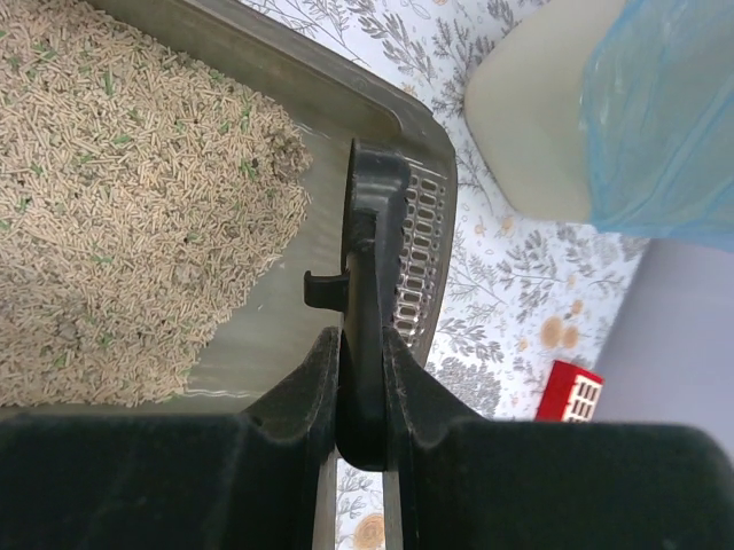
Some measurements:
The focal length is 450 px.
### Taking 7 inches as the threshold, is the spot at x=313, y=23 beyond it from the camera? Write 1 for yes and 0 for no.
1

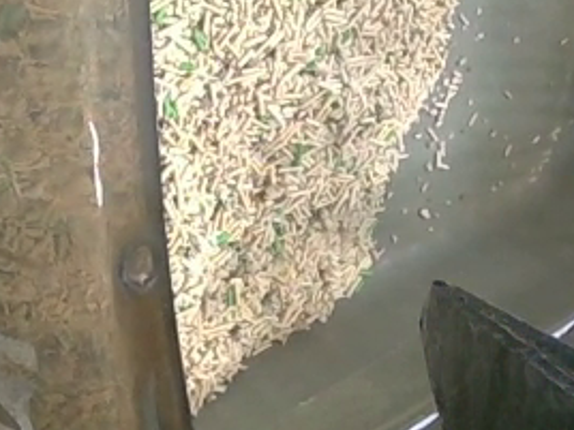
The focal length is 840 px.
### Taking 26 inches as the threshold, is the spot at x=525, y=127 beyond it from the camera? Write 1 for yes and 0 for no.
0

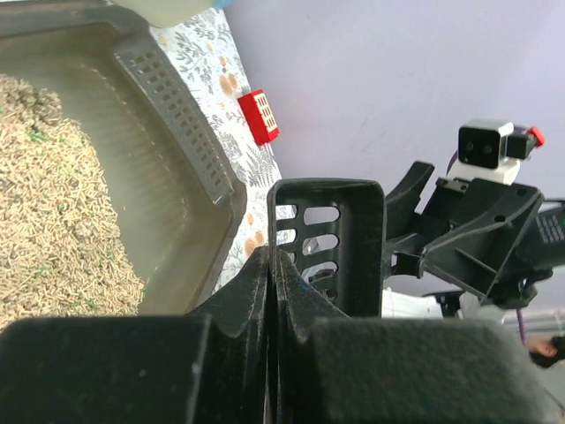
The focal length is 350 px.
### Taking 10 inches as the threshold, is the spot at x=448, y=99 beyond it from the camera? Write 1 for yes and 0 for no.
1

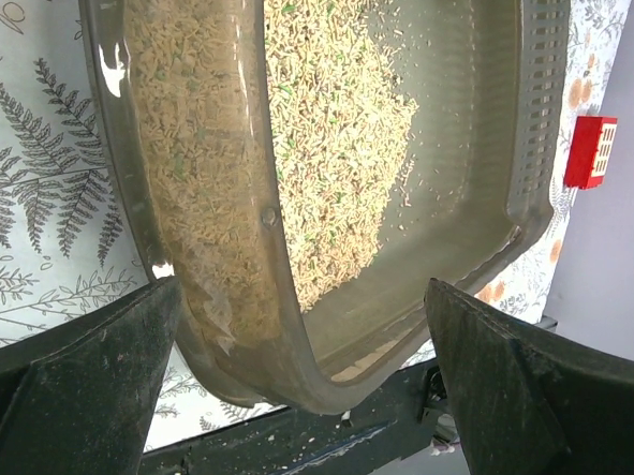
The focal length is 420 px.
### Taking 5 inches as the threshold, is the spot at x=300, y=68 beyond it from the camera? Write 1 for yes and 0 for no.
1

